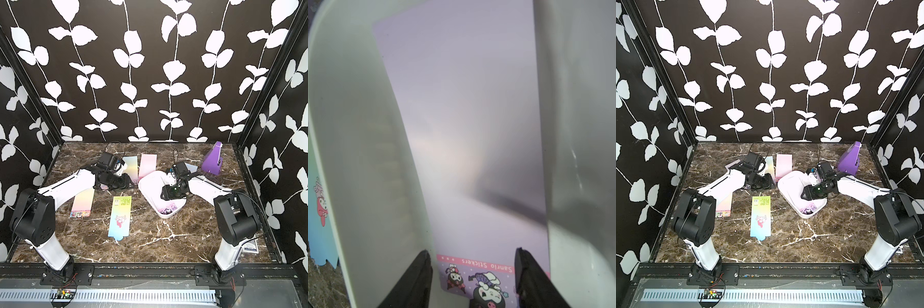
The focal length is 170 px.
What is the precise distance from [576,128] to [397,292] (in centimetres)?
11.9

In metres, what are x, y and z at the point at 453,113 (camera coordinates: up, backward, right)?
(0.024, -0.113, -0.005)

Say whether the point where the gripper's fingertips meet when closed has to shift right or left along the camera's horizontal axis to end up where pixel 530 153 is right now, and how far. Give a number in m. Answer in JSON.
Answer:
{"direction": "right", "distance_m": 0.038}

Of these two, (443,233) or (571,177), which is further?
(443,233)

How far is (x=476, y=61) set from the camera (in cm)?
9.9

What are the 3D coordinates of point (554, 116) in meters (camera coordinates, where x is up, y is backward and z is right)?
(0.023, -0.108, 0.059)

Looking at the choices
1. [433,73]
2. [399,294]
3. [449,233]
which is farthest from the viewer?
[449,233]

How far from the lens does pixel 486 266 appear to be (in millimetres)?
136

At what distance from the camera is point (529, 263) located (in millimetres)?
76

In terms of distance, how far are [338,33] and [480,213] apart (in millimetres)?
138

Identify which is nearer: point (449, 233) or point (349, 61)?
point (349, 61)

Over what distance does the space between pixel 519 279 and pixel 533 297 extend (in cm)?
1.8

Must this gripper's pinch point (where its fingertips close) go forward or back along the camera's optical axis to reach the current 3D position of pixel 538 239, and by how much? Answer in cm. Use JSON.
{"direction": "forward", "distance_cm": 2.3}

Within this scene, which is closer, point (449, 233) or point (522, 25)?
point (522, 25)

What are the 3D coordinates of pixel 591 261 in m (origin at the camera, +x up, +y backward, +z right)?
(-0.062, -0.101, 0.081)

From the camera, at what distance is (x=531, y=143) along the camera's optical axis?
0.349 feet

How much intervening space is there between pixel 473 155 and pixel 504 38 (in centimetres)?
6.6

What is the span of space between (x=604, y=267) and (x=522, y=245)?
0.049 meters

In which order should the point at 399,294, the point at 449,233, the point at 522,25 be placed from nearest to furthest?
1. the point at 399,294
2. the point at 522,25
3. the point at 449,233

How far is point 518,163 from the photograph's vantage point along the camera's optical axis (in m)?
0.113

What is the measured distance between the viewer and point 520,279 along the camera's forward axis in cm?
8.1

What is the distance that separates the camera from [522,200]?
0.387 feet

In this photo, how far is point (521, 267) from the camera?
0.080m

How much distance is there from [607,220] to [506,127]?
3.22 inches

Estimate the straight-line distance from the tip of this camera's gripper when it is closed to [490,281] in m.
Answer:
0.063

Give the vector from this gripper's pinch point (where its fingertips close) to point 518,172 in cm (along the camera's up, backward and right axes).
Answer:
(4.1, -2.1, 3.3)

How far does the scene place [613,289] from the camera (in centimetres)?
9.8
